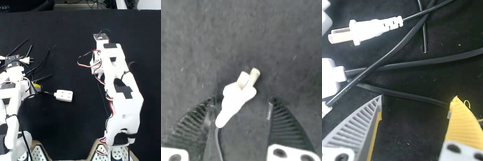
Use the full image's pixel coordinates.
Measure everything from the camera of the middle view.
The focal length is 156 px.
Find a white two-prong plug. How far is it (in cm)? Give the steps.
Pixel: (234, 98)
Opposite edges: (225, 86), (243, 104)
Apparent size = √((243 - 225)² + (104 - 86)²) = 25 px
Real size ≈ 1.9 cm
Depth = focal length · real size / apparent size = 156 · 1.9 / 25 = 11.9 cm
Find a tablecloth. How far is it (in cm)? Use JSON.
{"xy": [171, 41], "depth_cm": 10.6}
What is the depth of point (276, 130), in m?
0.091
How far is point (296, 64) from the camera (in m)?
0.109
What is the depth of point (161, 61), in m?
0.113
